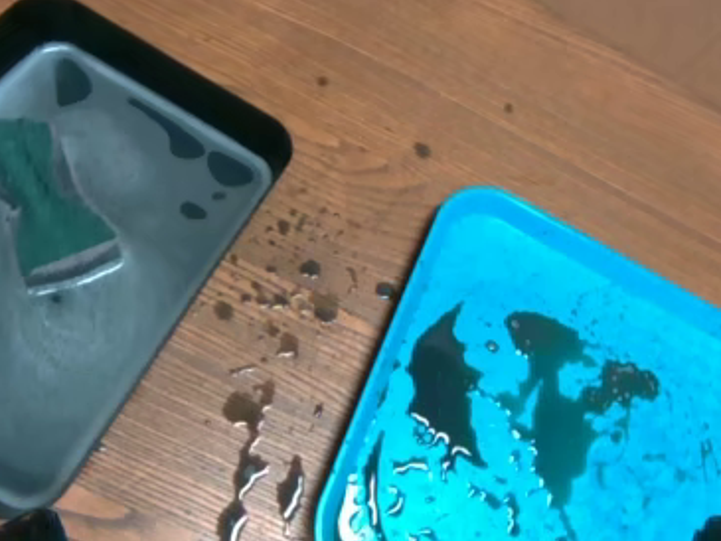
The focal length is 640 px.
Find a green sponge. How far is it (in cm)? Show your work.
Position in the image: (64, 235)
Endpoints: (3, 121), (79, 277)
Size in the image = sqrt((79 - 3)^2 + (277 - 121)^2) = 174 px
Physical size ≈ 9.6 cm
Depth = focal length * physical size / size in the image = 640 * 9.6 / 174 = 35.3 cm
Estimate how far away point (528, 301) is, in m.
0.457
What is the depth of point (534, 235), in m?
0.477
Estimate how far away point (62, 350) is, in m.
0.345
